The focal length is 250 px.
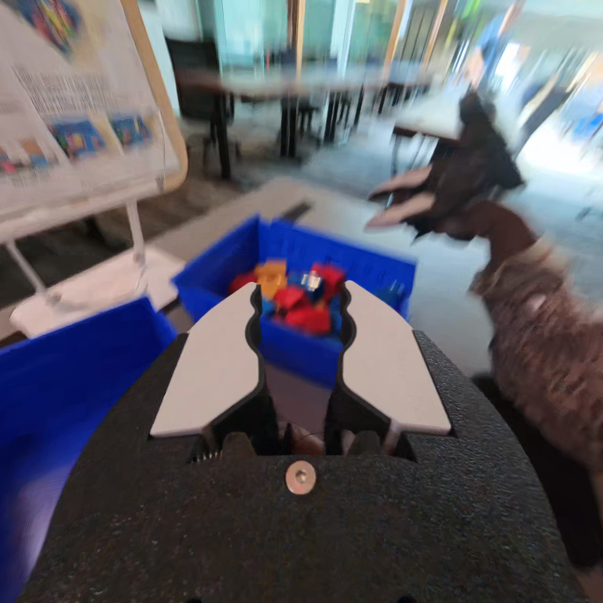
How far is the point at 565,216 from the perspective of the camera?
2662mm

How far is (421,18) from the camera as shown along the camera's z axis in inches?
188.83

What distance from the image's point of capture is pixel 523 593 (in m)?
0.037

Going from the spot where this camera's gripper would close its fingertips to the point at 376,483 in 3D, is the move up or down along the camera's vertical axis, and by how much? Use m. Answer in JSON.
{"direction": "down", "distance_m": 0.044}

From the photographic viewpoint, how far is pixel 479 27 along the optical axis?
4518 mm

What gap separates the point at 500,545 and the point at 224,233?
61.4 cm

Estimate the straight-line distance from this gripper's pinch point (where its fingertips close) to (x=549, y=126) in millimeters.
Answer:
7243

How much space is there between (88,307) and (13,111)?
0.246 meters

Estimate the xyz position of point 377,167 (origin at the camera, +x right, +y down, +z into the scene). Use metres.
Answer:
(0.992, -1.740, 3.294)

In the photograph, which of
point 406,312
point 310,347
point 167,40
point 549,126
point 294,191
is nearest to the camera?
point 310,347

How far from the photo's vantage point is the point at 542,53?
13.913 feet

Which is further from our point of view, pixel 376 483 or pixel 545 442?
pixel 545 442

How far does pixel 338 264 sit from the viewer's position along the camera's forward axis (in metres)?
0.431

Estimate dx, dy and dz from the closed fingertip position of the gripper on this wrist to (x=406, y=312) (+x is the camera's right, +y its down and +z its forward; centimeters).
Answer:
(14.5, 2.4, 20.7)

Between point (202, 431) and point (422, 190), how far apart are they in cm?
39.7

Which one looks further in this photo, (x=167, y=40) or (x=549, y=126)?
(x=549, y=126)

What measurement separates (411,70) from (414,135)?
16.552 ft

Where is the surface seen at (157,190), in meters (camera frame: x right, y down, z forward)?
(-0.201, -0.155, 0.353)

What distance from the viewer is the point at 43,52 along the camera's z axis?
247mm

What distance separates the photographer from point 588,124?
169.57 inches

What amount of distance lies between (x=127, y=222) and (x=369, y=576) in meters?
2.343

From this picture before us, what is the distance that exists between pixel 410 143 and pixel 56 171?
16.226 feet

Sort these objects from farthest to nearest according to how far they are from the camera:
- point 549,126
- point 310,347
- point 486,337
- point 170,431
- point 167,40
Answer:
point 549,126 > point 167,40 > point 486,337 > point 310,347 > point 170,431

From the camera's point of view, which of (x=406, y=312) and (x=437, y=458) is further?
(x=406, y=312)

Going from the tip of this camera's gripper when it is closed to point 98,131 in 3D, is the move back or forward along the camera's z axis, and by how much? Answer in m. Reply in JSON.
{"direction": "forward", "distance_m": 0.151}

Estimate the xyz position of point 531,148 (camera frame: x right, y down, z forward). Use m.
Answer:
(4.033, -2.690, 4.435)

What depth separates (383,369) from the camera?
0.255 ft
